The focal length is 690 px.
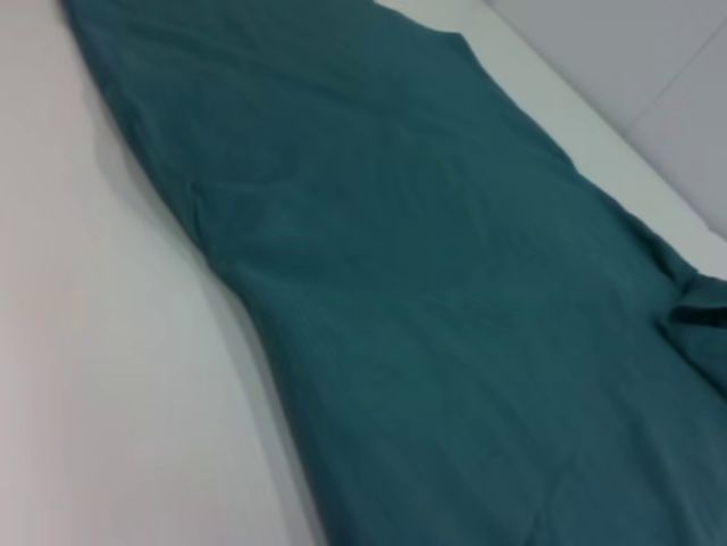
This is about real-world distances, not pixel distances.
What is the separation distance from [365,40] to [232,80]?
0.809 ft

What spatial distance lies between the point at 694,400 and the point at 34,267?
39.3 centimetres

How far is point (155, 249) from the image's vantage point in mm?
281

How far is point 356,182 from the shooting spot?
41.3 centimetres

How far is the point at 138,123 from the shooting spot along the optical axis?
33.5 cm

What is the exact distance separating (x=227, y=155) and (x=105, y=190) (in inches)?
3.21

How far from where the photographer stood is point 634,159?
3.088ft

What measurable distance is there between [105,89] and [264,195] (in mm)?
94

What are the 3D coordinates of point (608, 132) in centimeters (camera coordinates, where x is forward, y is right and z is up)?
(97.6, 35.2, 20.3)

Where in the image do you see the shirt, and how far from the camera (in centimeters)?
(454, 296), 37.5 centimeters

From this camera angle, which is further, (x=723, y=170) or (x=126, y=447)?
(x=723, y=170)

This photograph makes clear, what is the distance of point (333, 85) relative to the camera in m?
0.51

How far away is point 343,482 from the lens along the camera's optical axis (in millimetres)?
238

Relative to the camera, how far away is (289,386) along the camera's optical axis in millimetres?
258

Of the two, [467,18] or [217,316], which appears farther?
[467,18]

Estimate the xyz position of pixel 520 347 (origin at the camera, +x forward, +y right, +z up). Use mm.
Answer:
(372, 88, -37)

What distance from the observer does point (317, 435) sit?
0.25 m

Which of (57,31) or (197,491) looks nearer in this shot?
(197,491)
